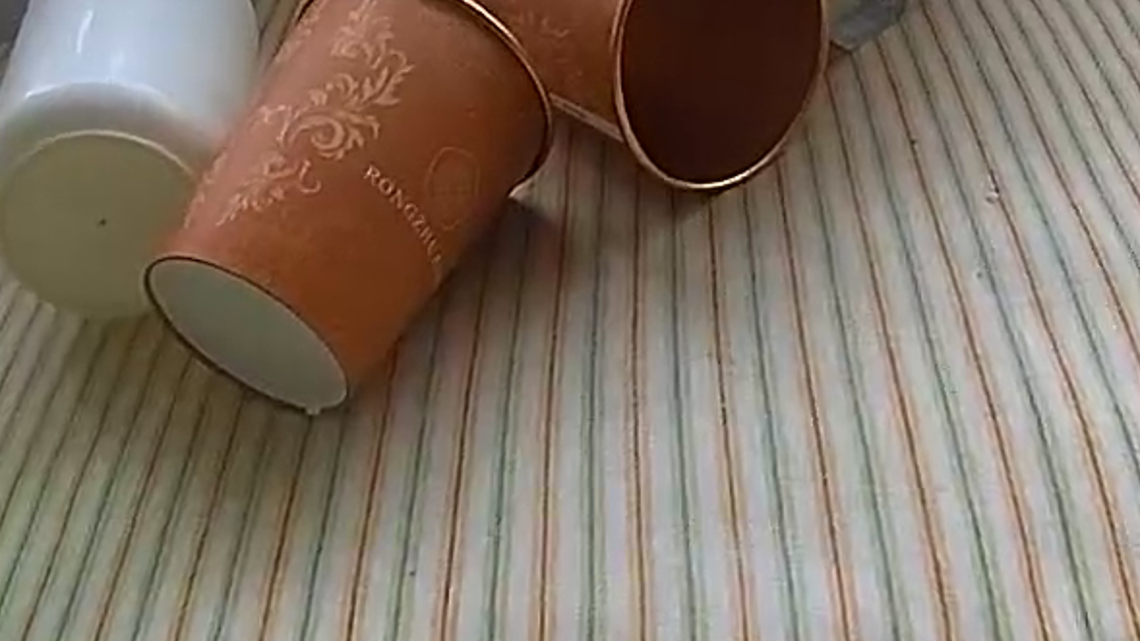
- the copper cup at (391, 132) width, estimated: 2.2 in
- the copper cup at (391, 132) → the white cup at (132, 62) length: 3.0 in
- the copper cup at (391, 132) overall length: 4.0 in
